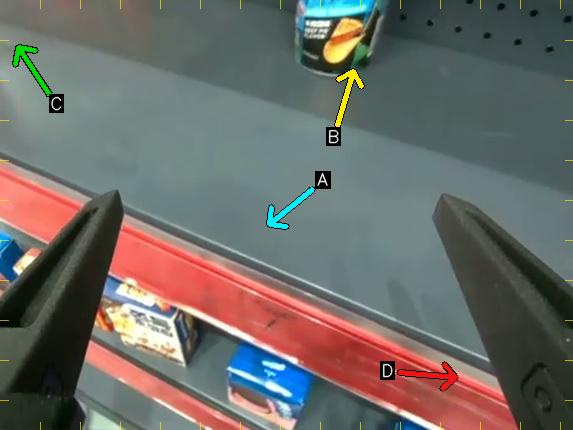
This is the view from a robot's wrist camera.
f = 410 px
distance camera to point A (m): 0.26
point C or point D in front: point D
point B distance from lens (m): 0.38
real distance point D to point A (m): 0.13
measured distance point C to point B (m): 0.32
